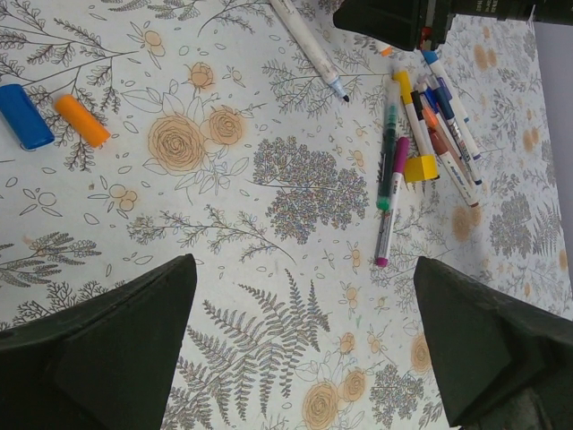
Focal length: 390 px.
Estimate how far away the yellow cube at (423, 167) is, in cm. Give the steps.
Actual size ≈ 3.4 cm
Edges: (404, 171), (436, 166)
Size in the image = √((436 − 404)² + (171 − 166)²) = 32 px
Distance from the camera = focal length × actual size / size in the image = 390 × 3.4 / 32 = 41.4 cm
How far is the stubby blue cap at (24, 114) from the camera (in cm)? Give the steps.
Actual size ≈ 1.5 cm
Edges: (9, 124), (35, 108)
Size in the image = √((35 − 9)² + (124 − 108)²) = 31 px
Distance from the camera = focal length × actual size / size in the image = 390 × 1.5 / 31 = 18.9 cm
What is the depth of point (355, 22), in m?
0.330
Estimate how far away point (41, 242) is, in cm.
20.8
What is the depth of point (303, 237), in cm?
32.6
